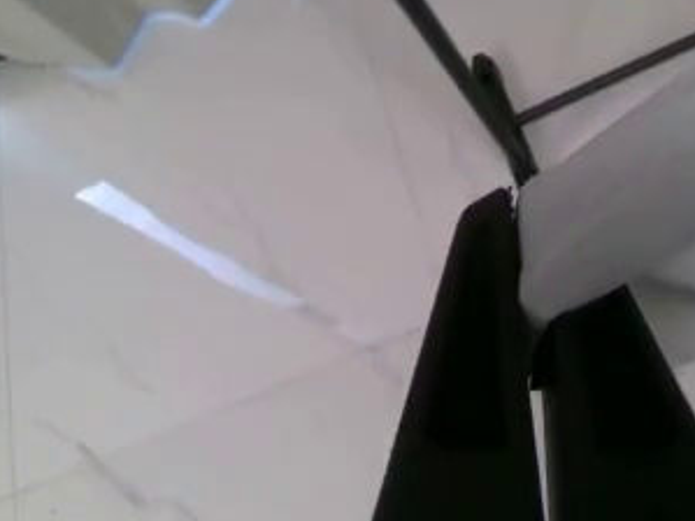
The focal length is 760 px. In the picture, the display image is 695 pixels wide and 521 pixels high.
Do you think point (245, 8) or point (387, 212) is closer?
point (387, 212)

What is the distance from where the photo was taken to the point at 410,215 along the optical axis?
119.3cm

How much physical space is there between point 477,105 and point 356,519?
590 mm

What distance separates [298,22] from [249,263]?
0.462 m

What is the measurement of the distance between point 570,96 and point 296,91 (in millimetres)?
494

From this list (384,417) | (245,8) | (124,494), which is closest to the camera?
(384,417)

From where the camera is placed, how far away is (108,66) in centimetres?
155.9

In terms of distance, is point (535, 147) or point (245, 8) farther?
point (245, 8)

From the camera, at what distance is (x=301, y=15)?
140.7 centimetres

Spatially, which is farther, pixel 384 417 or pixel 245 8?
pixel 245 8

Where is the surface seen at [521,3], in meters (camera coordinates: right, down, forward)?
(0.290, -0.424, 1.213)

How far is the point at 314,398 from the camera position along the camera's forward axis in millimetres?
1173

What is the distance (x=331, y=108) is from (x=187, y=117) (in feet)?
0.978

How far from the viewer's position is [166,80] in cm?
150.3

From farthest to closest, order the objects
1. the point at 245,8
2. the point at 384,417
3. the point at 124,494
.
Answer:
the point at 245,8 > the point at 124,494 > the point at 384,417

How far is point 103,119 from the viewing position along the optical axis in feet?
5.052

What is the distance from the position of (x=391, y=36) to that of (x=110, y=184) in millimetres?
596

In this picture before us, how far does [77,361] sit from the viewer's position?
54.91 inches

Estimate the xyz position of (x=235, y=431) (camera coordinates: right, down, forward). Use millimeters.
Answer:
(-165, 263, 1216)

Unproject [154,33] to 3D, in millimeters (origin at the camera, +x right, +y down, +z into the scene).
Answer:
(-371, -448, 1545)

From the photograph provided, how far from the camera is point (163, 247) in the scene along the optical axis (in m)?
1.387

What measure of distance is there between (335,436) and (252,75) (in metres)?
0.676

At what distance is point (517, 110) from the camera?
1159mm
